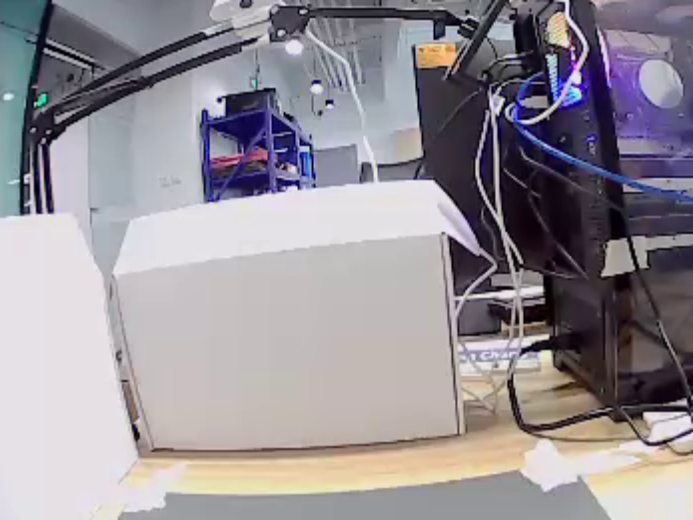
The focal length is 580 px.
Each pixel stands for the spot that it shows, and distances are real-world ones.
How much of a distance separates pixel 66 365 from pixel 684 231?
583 mm

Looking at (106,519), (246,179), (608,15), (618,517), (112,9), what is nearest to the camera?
(618,517)

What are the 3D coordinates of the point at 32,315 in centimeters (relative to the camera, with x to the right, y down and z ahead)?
(-27.2, 3.9, 37.4)

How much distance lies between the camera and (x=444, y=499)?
15.43 inches

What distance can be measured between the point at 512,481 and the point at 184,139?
4.959m

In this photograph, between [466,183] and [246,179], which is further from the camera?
[246,179]

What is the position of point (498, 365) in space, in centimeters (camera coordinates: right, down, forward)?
(19.1, 13.3, 69.8)

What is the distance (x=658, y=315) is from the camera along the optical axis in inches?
17.71

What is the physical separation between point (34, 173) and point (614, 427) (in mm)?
725

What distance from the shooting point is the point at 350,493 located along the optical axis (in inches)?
16.72

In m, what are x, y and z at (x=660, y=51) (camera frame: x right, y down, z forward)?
(0.289, -0.210, 0.432)

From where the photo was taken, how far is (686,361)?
0.461 m

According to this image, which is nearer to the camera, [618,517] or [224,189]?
[618,517]

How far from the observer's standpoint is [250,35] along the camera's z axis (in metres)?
0.538

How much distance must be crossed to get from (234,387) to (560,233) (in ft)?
1.208

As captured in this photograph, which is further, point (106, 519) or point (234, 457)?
point (234, 457)

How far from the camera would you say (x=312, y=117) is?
5.091 m

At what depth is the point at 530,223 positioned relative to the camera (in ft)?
2.035

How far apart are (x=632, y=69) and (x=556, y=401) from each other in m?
0.350

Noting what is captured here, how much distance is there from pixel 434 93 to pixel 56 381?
552 millimetres

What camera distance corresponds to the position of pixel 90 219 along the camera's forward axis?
4287 mm

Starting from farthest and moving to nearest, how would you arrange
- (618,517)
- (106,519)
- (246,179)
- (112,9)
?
1. (246,179)
2. (112,9)
3. (106,519)
4. (618,517)

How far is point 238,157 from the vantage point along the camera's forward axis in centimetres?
466.7
